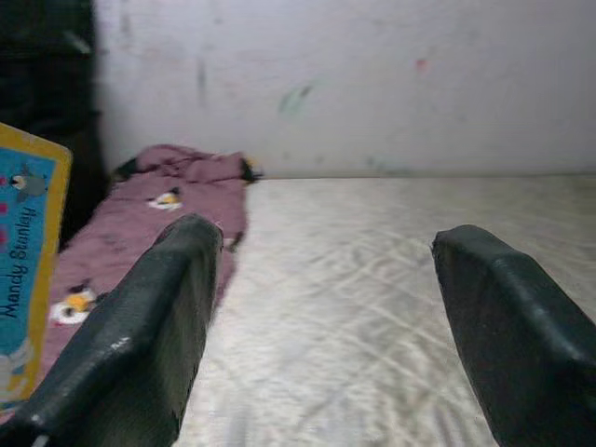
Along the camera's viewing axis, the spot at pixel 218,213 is 104.3cm out.
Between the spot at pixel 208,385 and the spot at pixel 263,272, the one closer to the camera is the spot at pixel 208,385.
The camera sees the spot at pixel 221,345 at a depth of 66.0cm.
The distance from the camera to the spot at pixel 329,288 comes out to 79.3cm.
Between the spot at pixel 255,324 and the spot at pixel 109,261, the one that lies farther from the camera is the spot at pixel 109,261.
